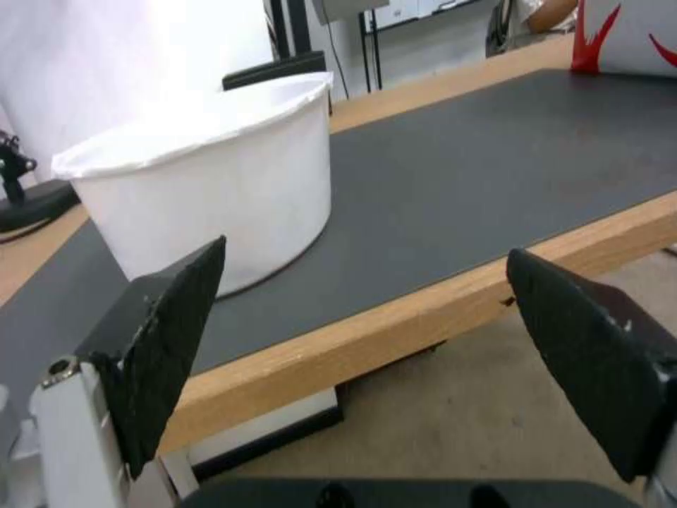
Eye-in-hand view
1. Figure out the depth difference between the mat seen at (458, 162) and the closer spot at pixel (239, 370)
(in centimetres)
15.9
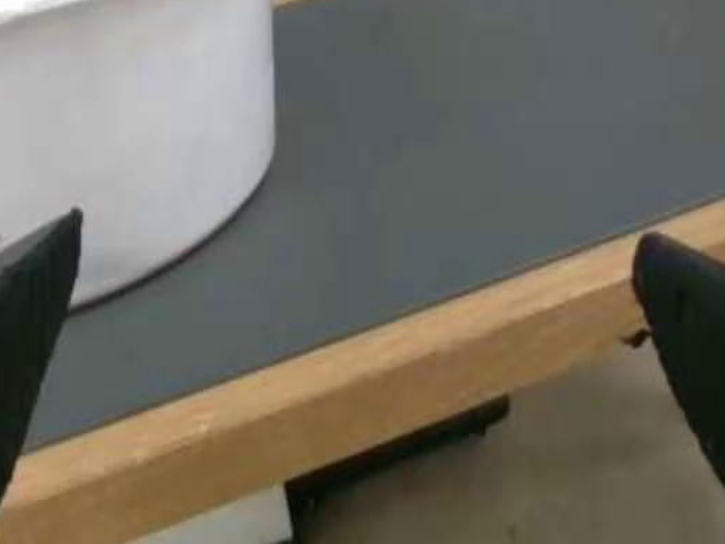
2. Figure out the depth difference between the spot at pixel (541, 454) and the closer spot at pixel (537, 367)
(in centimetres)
103.1
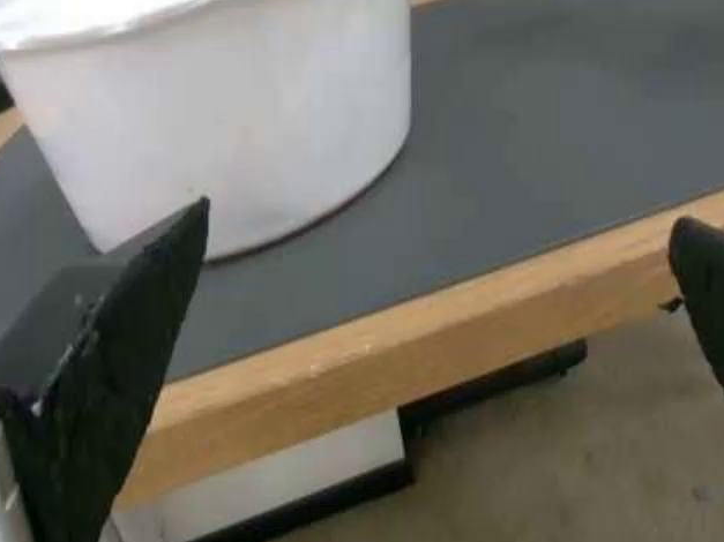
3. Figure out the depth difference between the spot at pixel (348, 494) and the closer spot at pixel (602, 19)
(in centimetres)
74.0
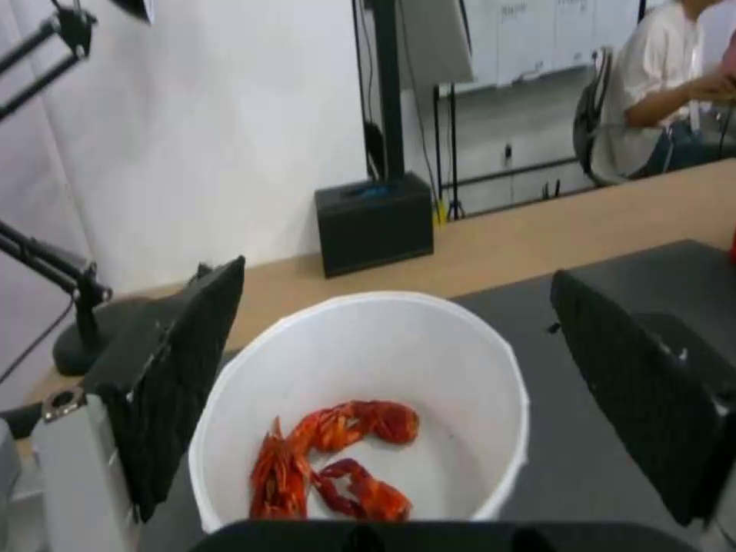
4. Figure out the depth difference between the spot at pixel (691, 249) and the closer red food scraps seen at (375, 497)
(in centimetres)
29.3
